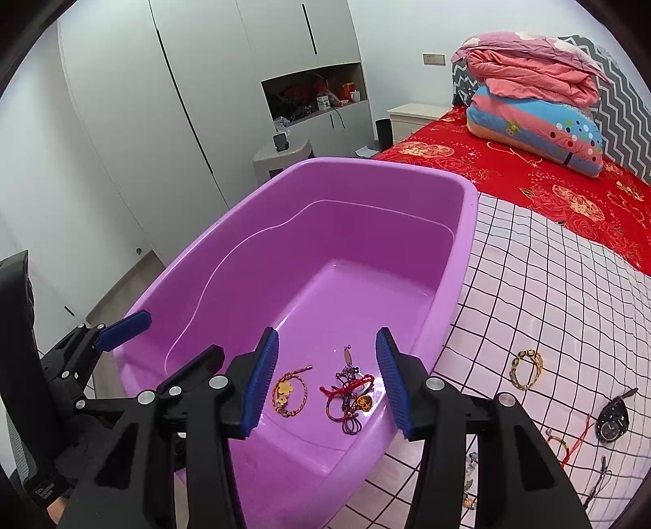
From this vantage point, how far off is the surface at (169,167)?
=> 1039 mm
How far away from the viewer does the surface at (444,96) sit?
=> 1362 mm
Depth of the surface at (438,86) minus depth of the surface at (420,373)?
=> 1241 mm
